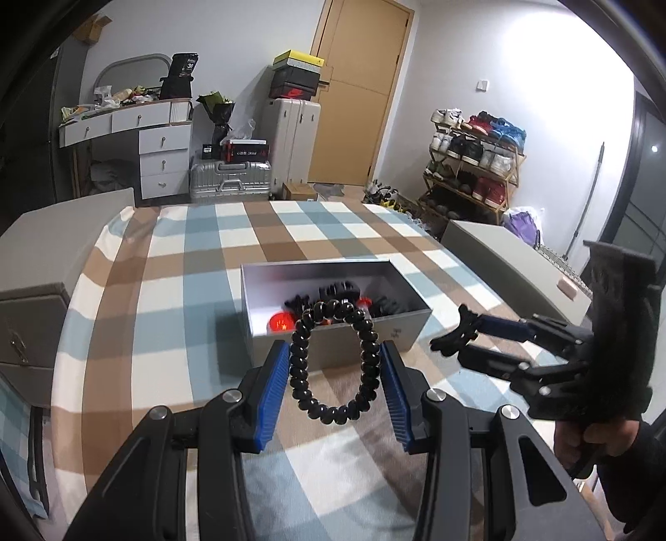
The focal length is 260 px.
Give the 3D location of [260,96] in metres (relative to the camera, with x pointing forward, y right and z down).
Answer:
(1.530, -0.561, -1.446)

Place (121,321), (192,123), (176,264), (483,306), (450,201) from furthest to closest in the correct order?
(450,201) > (192,123) > (483,306) > (176,264) > (121,321)

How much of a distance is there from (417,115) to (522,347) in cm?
226.9

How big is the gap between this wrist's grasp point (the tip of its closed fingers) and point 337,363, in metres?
0.120

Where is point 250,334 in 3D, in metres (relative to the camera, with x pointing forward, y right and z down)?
(0.184, -0.063, 0.038)

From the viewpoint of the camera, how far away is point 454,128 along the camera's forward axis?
4.341 feet

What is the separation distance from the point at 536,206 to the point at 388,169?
1.513 metres

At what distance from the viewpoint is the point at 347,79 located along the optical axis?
169.6cm

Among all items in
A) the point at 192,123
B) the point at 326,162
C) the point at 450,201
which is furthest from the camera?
the point at 326,162

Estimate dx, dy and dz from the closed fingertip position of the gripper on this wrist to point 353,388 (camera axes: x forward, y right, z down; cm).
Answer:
(10.2, 1.9, 6.5)

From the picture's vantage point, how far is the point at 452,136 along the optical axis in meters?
1.351

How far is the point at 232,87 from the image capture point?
1378mm

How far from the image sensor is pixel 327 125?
193.4 centimetres

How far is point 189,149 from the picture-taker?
1.213m

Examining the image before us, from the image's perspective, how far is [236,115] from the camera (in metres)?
1.550

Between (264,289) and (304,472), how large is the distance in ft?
0.617

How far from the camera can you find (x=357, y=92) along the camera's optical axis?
5.943ft

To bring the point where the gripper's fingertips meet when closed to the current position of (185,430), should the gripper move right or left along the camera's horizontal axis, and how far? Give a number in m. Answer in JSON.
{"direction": "left", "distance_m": 0.046}

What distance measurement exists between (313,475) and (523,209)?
1650 mm

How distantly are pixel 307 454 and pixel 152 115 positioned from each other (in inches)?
65.88

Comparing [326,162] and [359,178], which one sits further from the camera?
[359,178]

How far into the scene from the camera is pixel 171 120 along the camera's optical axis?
3.405 ft

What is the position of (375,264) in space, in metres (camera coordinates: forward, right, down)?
(0.310, 0.051, -0.025)

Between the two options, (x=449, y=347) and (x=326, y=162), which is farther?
(x=326, y=162)

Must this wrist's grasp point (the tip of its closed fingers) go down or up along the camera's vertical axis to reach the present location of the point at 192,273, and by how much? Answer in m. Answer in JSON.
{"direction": "up", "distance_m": 0.049}

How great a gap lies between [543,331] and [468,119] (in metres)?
1.969

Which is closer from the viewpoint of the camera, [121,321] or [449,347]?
[449,347]
